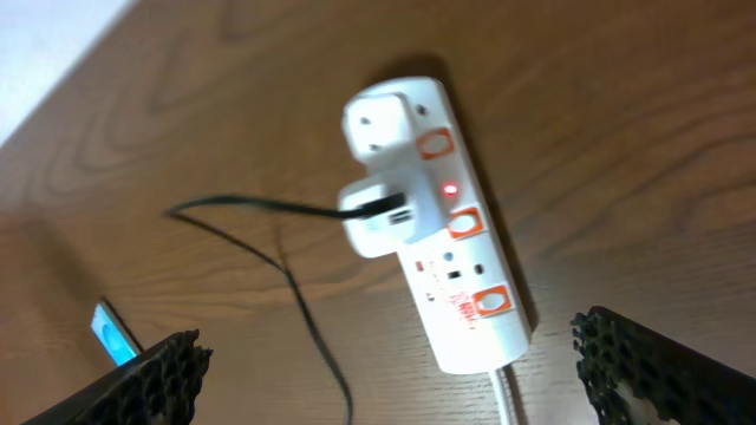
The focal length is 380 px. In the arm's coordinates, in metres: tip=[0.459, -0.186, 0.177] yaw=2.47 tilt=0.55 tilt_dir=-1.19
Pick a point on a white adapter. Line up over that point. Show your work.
White adapter: at (399, 124)
Going straight down, the gripper lands at: (507, 221)
Error right in the image ≈ -0.065 m
Error up in the image ≈ 0.064 m
Image right, in the arm's axes = (cos(yaw), sin(yaw)) = (cos(2.47), sin(2.47)) = (-0.783, 0.622)
Image up, in the arm's axes = (-sin(yaw), cos(yaw)) = (-0.622, -0.783)
Move = error right × image right + error up × image up = -0.065 × (-0.783, 0.622) + 0.064 × (-0.622, -0.783) = (0.011, -0.091) m
Goal = tip + move = (0.459, -0.186) + (0.011, -0.091) = (0.470, -0.277) m
Distance to move = √(0.011² + (-0.091)²) = 0.092 m
Lined up already (within 0.02 m)? 0.092 ≥ 0.02, so no
